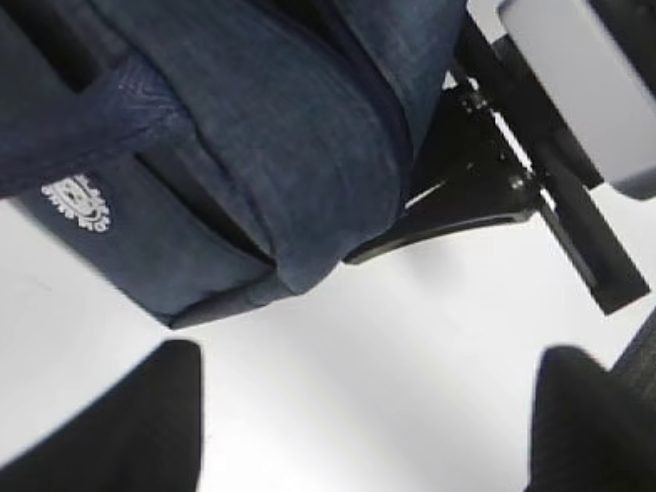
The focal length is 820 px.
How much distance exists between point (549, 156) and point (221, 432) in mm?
201

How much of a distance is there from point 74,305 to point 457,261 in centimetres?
18.6

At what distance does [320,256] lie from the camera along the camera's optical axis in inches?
8.20

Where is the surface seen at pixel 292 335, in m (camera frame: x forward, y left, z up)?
(0.396, 0.017, -0.043)

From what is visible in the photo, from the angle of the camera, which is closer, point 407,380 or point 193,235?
point 193,235

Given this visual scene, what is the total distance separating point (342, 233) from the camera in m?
0.206

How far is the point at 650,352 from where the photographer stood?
130.8 cm

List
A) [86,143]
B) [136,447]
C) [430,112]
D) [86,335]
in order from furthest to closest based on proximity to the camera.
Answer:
[86,335]
[430,112]
[86,143]
[136,447]

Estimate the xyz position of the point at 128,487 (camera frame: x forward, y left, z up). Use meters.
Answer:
(0.093, 0.022, -0.026)

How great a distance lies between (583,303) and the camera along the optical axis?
0.432m

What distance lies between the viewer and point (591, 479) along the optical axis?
0.101m

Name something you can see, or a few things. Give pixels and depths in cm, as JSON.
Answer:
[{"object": "bag", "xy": [243, 29], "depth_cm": 18.2}]

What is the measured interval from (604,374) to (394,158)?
10.5cm

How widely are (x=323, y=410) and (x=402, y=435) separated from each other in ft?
0.132

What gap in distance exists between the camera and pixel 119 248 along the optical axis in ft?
0.977

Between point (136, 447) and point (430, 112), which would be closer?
point (136, 447)

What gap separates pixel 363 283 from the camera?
40.8 centimetres

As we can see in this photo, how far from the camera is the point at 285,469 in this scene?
384 millimetres
